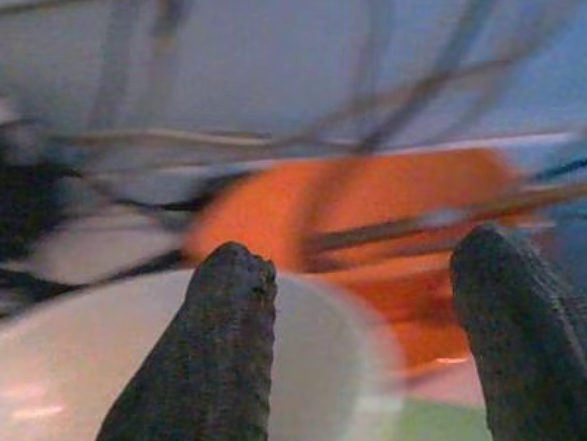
the surface at (379, 201) camera depth: 40.5 centimeters
further back: the surface at (522, 278) or the surface at (68, 375): the surface at (68, 375)
camera depth of the surface at (384, 236): 36.2 centimeters
camera depth of the surface at (477, 92): 46.5 centimeters
farther target (the surface at (363, 24), the surface at (357, 242)): the surface at (363, 24)
the surface at (384, 236) to the surface at (522, 278) dist: 28.5 centimeters
